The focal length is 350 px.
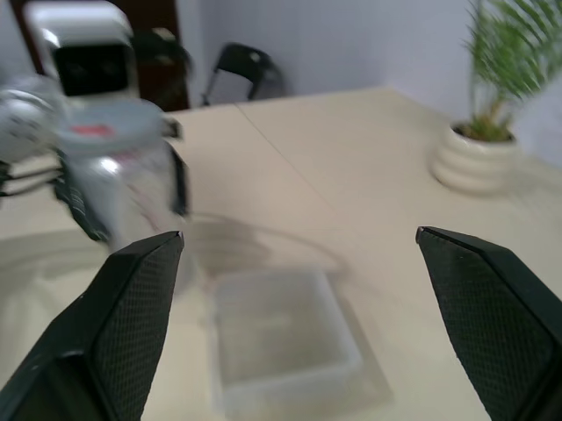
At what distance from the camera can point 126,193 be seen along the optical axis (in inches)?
6.81

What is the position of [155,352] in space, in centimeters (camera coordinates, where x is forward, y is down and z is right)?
(7.8, 3.3, -2.8)

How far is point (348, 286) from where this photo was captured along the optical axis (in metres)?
0.328

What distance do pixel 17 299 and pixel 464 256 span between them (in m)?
0.372

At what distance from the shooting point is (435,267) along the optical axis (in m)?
0.093

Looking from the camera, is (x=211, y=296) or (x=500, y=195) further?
(x=500, y=195)

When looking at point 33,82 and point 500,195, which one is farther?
point 500,195

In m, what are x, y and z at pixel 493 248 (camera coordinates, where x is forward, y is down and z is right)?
(0.076, 0.009, 0.048)

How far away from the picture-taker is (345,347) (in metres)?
0.275

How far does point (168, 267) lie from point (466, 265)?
7.3 centimetres

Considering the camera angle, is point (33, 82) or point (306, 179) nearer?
point (33, 82)

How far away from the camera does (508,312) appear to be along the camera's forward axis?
2.53 inches

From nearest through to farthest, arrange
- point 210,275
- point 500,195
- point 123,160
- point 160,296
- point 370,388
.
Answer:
point 160,296
point 123,160
point 370,388
point 210,275
point 500,195

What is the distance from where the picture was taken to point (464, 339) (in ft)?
0.260

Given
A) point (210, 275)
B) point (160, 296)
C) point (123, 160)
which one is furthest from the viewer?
point (210, 275)

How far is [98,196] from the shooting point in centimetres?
17.3

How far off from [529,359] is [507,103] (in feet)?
1.541

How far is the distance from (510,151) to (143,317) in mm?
481

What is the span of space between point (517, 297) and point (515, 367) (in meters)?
0.013

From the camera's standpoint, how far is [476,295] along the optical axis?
0.244 feet

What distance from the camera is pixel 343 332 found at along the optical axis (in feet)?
0.938

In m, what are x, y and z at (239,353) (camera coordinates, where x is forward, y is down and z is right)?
(0.272, 0.115, -0.030)

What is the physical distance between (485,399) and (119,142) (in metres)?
0.168
